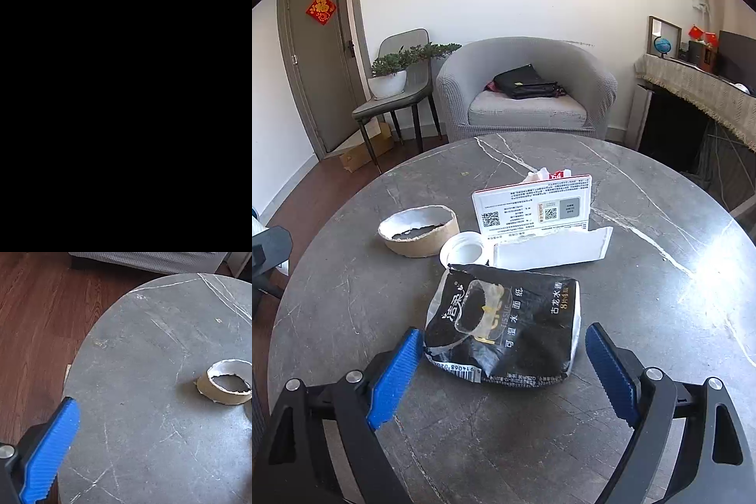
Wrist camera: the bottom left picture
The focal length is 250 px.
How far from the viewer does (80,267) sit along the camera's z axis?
107.9 centimetres

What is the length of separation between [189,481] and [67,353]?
71.8 centimetres

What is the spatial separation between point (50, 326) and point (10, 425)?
389 mm

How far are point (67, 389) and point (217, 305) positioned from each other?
203mm

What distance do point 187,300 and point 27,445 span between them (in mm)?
231

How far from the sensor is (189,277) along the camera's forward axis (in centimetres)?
29.3

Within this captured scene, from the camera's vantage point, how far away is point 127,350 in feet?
0.664

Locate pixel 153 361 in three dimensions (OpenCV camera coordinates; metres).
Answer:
(0.022, -0.013, 0.203)

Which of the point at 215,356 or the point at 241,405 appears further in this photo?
the point at 215,356

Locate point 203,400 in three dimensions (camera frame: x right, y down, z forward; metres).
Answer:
(0.061, 0.019, 0.193)

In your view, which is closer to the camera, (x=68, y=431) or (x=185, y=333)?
(x=68, y=431)

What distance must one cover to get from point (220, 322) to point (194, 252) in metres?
0.819

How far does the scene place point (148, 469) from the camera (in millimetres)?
153

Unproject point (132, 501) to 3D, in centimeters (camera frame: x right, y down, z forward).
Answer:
(0.1, 7.5, 13.9)

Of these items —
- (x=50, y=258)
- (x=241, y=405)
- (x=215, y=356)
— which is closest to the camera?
(x=241, y=405)

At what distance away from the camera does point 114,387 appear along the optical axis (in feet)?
0.591

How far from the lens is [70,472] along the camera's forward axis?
0.462 ft

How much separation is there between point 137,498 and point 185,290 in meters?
0.230

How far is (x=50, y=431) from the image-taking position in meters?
0.095

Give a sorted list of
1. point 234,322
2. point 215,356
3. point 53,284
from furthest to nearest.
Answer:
point 53,284 → point 234,322 → point 215,356

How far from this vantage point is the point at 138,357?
201 mm

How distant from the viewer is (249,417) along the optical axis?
193 mm

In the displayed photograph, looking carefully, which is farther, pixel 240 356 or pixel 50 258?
pixel 50 258
